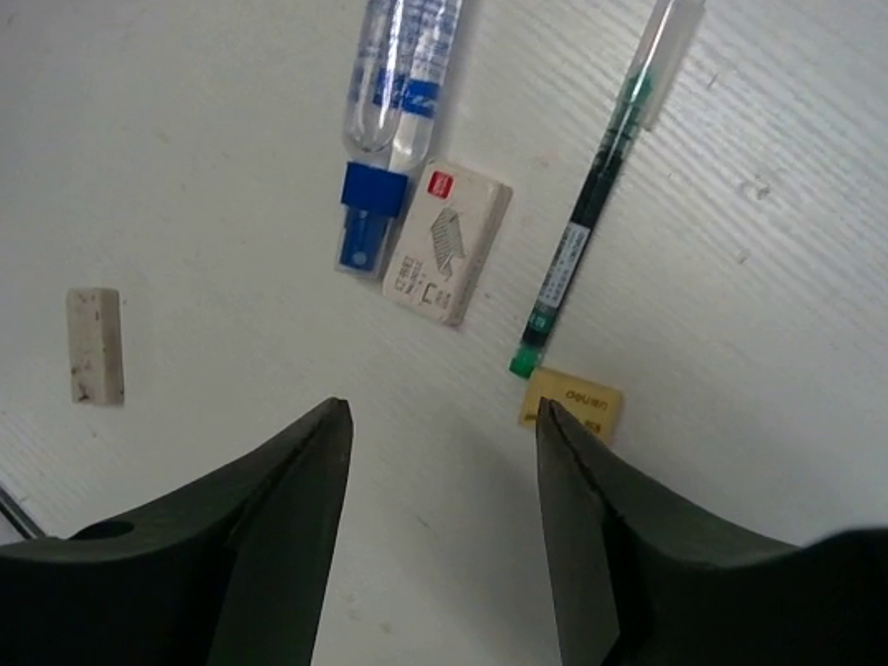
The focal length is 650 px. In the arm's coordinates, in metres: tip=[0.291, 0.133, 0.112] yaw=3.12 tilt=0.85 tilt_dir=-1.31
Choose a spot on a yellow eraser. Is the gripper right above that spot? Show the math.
Yellow eraser: pixel (592, 402)
Going straight down, the gripper lands at: (529, 367)
Error right in the image ≈ 0.024 m
Error up in the image ≈ -0.010 m
Image right, in the arm's axes = (cos(yaw), sin(yaw)) = (cos(3.12), sin(3.12)) = (-1.000, 0.022)
Image up, in the arm's axes = (-sin(yaw), cos(yaw)) = (-0.022, -1.000)
Move = error right * image right + error up * image up = 0.024 * (-1.000, 0.022) + (-0.010) * (-0.022, -1.000) = (-0.024, 0.011) m
New position = tip + move = (0.291, 0.133) + (-0.024, 0.011) = (0.267, 0.144) m
Length of the move = sqrt((-0.024)^2 + 0.011^2) = 0.026 m
Lined up (within 0.02 m)? 0.026 >= 0.02, so no
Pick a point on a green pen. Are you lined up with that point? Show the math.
Green pen: pixel (680, 9)
Going straight down, the gripper lands at: (529, 367)
Error right in the image ≈ 0.049 m
Error up in the image ≈ 0.122 m
Image right, in the arm's axes = (cos(yaw), sin(yaw)) = (cos(3.12), sin(3.12)) = (-1.000, 0.022)
Image up, in the arm's axes = (-sin(yaw), cos(yaw)) = (-0.022, -1.000)
Move = error right * image right + error up * image up = 0.049 * (-1.000, 0.022) + 0.122 * (-0.022, -1.000) = (-0.052, -0.121) m
New position = tip + move = (0.291, 0.133) + (-0.052, -0.121) = (0.239, 0.012) m
Length of the move = sqrt((-0.052)^2 + (-0.121)^2) = 0.132 m
Lined up (within 0.02 m)? 0.132 >= 0.02, so no
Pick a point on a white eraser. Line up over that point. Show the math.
White eraser: pixel (457, 212)
Going straight down, the gripper lands at: (529, 367)
Error right in the image ≈ -0.025 m
Error up in the image ≈ 0.055 m
Image right, in the arm's axes = (cos(yaw), sin(yaw)) = (cos(3.12), sin(3.12)) = (-1.000, 0.022)
Image up, in the arm's axes = (-sin(yaw), cos(yaw)) = (-0.022, -1.000)
Move = error right * image right + error up * image up = -0.025 * (-1.000, 0.022) + 0.055 * (-0.022, -1.000) = (0.024, -0.056) m
New position = tip + move = (0.291, 0.133) + (0.024, -0.056) = (0.315, 0.077) m
Length of the move = sqrt(0.024^2 + (-0.056)^2) = 0.061 m
Already lined up (within 0.02 m)? 0.061 >= 0.02, so no
